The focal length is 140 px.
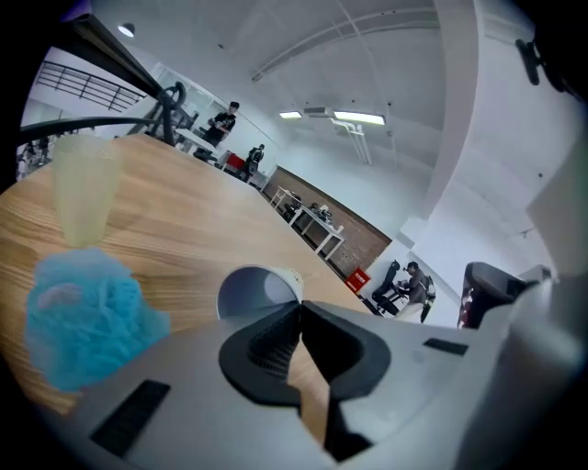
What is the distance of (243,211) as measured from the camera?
18.39 inches

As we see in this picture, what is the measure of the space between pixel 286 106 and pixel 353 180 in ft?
12.599

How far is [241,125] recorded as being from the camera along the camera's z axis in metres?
4.234

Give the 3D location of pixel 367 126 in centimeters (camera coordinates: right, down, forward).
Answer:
(166.1, -255.9, 261.4)

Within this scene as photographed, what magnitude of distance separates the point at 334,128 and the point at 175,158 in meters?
3.767

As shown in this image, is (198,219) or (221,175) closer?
(198,219)

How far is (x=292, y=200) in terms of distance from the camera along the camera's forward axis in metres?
4.549

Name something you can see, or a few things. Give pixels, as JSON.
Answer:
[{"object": "fluffy light-blue ball", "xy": [83, 312]}, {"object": "clear yellowish cup", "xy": [84, 197]}]

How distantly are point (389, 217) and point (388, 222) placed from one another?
0.438 feet

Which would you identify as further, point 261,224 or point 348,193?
point 348,193

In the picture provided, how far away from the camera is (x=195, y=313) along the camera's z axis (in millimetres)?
120

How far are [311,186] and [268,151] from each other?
2.768m

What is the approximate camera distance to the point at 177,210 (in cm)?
23.1

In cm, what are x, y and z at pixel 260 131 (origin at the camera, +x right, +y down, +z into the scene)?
(-147.8, -408.4, 474.2)

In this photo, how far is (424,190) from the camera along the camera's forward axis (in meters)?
2.441

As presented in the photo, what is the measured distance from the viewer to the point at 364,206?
328.3 cm

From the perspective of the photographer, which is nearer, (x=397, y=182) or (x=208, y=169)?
(x=208, y=169)

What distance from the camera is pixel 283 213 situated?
4554 millimetres
